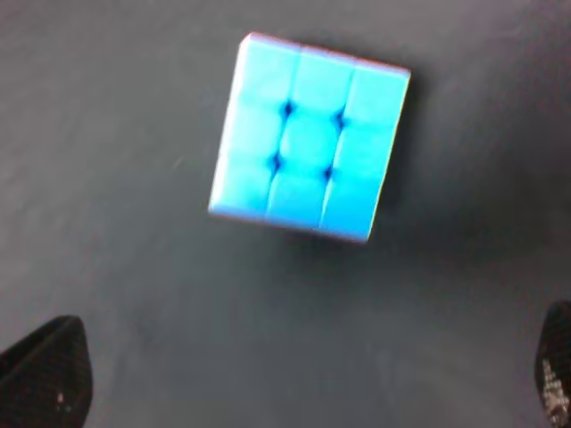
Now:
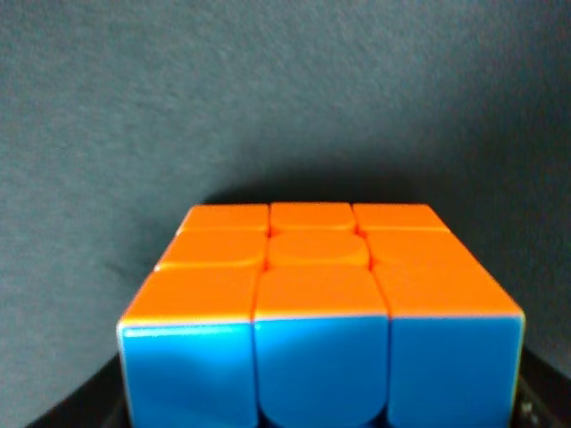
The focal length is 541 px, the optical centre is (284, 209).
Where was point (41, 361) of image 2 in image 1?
[175, 107]
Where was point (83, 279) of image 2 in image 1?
[218, 65]
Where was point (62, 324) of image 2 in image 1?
[196, 88]
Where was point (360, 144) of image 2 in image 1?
[399, 35]
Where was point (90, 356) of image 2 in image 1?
[205, 113]
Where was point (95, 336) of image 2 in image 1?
[212, 102]
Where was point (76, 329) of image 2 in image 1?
[203, 93]
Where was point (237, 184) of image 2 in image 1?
[324, 37]
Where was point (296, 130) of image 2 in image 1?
[367, 16]
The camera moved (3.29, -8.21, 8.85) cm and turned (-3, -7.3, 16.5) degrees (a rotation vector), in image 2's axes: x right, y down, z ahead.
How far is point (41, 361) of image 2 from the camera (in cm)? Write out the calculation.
Match in image 1: (175, 107)
Lens distortion: small
With the camera's turn undone = (175, 107) rotated by (3, 7.3, -16.5) degrees = (216, 105)
Parallax in y = 105 − 361 = -256 px
Pixels from centre = 105 − 209 = -104 px
Depth = (focal length × move down − pixels from centre × move ahead) / parallax = (541 × (-8.21) − (-104) × 8.85) / (-256) = (-4441.61 − (-920.4)) / (-256) = -3521.21 / (-256) = 13.8 cm
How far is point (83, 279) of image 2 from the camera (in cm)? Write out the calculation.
Match in image 1: (218, 65)
Lens distortion: small
With the camera's turn undone = (218, 65) rotated by (3, 7.3, -16.5) degrees = (244, 52)
Parallax in y = 52 − 279 = -227 px
Pixels from centre = 52 − 209 = -157 px
Depth = (focal length × move down − pixels from centre × move ahead) / parallax = (541 × (-8.21) − (-157) × 8.85) / (-227) = (-4441.61 − (-1389.45)) / (-227) = -3052.16 / (-227) = 13.4 cm
